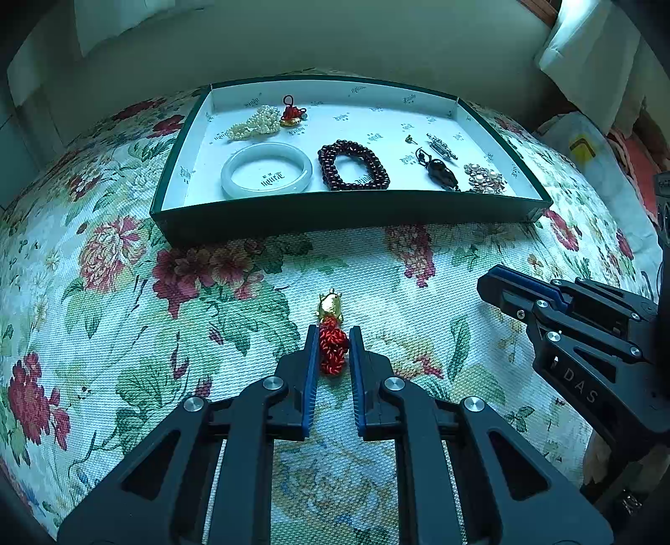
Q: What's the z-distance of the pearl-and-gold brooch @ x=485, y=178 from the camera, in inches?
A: 8.4 in
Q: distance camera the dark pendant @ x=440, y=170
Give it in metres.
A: 0.200 m
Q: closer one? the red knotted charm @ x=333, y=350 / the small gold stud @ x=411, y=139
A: the red knotted charm
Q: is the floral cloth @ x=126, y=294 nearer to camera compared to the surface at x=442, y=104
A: yep
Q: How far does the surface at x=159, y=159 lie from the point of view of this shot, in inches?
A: 7.5 in
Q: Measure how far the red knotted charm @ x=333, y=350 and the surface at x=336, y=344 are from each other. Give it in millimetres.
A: 3 mm
